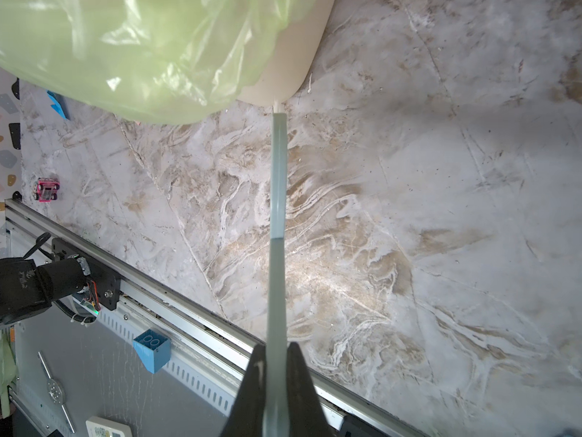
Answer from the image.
Which is nearer in depth, the surface at <202, 244> or the brush handle at <277, 265>?
1) the surface at <202, 244>
2) the brush handle at <277, 265>
2) the brush handle at <277, 265>
What's the depth to the surface at <144, 193>?
1) 37.9 centimeters
2) 73.7 centimeters
3) 19.4 centimeters
4) 143.6 centimeters
1) 37.9 centimeters
Checking: how far is the surface at <38, 327> from my camera right now?
1) 80.3 centimeters
2) 56.1 centimeters
2) 56.1 centimeters
Estimate, in the real 3D scene, the distance from the surface at <75, 402> to the brush handle at <277, 265>.
1) 42.7 centimeters
2) 74.9 centimeters
2) 74.9 centimeters
